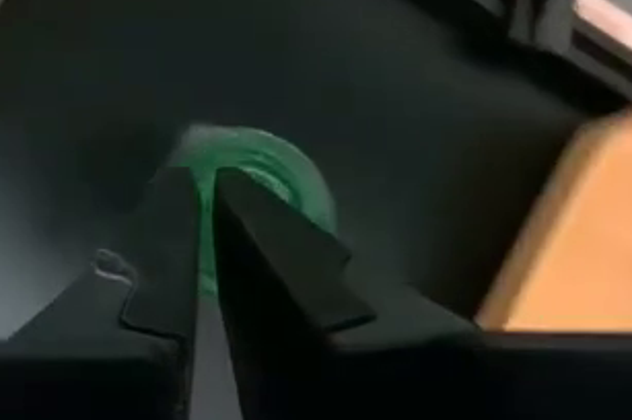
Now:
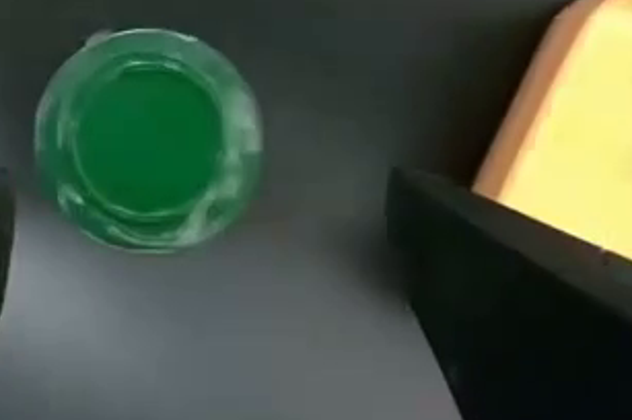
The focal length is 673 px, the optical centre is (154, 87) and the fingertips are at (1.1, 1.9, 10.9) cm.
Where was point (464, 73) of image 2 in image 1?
[491, 177]
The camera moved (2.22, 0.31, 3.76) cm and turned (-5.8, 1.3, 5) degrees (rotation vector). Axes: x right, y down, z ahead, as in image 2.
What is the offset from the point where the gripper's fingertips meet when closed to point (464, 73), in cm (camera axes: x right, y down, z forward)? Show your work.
Match in image 1: (491, 177)
Lens distortion: small, but there's too little parallax to triangulate reliably
Estimated depth ≈ 24.8 cm
Right of the camera = (x − centre x) × depth / focal length = (464 − 154) × 24.8 / 673 = 11.4 cm
Down from the camera = (y − centre y) × depth / focal length = (73 − 87) × 24.8 / 673 = -0.5 cm
From the fingertips = (right, down, depth) − fingertips = (11.4, -0.5, 24.8) − (1.1, 1.9, 10.9) = (10.3, -2.4, 13.9) cm
Between the fingers? no
